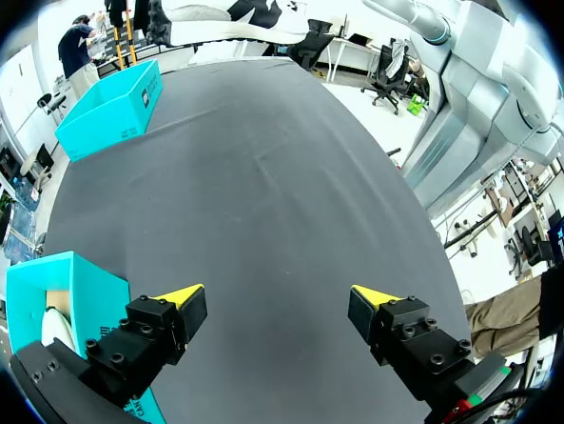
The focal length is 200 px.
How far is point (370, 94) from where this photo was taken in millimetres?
2600

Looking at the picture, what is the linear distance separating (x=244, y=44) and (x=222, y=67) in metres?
1.904

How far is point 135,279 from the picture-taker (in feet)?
0.835

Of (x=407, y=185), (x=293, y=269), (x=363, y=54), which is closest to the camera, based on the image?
(x=293, y=269)

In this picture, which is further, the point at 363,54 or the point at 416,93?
the point at 363,54

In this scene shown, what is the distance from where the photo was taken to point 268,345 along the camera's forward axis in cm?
24.3

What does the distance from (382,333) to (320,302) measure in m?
0.236

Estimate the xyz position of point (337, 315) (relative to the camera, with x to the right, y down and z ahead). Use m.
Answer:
(0.087, 0.162, 0.277)

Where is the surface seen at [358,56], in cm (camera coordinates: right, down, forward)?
(150.3, -303.2, 285.3)

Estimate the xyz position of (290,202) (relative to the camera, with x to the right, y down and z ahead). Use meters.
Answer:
(0.016, -0.018, 0.375)

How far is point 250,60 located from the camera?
818 mm

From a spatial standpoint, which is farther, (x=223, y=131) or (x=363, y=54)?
(x=363, y=54)

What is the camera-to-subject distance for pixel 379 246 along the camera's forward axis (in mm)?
351

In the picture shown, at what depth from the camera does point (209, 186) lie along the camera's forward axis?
0.371 m

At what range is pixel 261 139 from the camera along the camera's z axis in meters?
0.460

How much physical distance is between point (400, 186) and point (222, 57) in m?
3.078

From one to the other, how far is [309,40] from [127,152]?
2.159 meters

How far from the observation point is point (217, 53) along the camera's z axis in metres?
2.153

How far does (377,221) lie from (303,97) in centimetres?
49.2

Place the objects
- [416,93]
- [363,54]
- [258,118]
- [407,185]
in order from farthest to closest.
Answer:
1. [363,54]
2. [416,93]
3. [258,118]
4. [407,185]

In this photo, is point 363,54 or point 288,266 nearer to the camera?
point 288,266

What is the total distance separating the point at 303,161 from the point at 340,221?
16.1 cm

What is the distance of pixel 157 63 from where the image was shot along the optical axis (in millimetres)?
493
